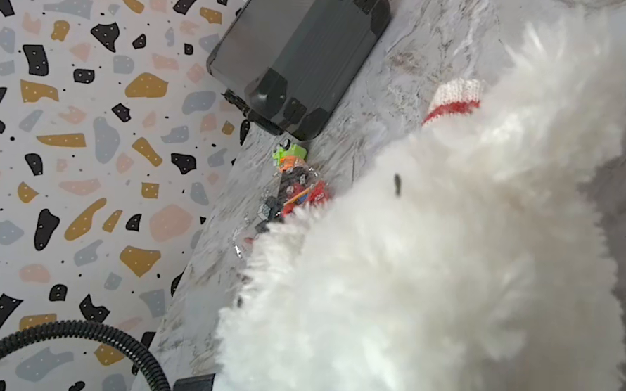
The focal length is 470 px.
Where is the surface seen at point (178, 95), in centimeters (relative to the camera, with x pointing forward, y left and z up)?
(85.0, 22.0, 16.5)

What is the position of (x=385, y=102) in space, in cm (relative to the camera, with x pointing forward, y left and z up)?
(53.4, -8.4, 10.1)

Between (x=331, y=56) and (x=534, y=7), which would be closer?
(x=534, y=7)

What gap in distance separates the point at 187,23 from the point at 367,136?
18.86 inches

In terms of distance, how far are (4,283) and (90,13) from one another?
37.5 centimetres

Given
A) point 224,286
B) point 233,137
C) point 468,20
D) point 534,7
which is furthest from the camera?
point 233,137

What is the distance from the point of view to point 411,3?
1.919 ft

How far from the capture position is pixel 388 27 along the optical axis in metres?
0.605

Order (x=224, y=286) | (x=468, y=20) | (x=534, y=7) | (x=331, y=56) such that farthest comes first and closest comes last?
1. (x=224, y=286)
2. (x=331, y=56)
3. (x=468, y=20)
4. (x=534, y=7)

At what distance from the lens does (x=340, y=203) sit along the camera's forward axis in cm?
11.3

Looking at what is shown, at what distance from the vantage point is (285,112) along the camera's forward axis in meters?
0.594

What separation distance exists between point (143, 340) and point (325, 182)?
16.74 inches

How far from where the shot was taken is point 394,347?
0.085 metres

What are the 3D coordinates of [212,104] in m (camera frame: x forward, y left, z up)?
(0.878, 0.171, 0.156)

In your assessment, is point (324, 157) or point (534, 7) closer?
point (534, 7)

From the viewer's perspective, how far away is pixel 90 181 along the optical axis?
78.6 centimetres

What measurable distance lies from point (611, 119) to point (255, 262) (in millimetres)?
97

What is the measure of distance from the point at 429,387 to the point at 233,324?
0.054m

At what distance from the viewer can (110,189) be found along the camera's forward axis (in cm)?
80.0

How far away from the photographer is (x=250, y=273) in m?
0.126

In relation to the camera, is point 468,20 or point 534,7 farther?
point 468,20

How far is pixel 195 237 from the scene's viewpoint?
85.9 centimetres

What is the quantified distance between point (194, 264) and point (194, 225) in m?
0.114
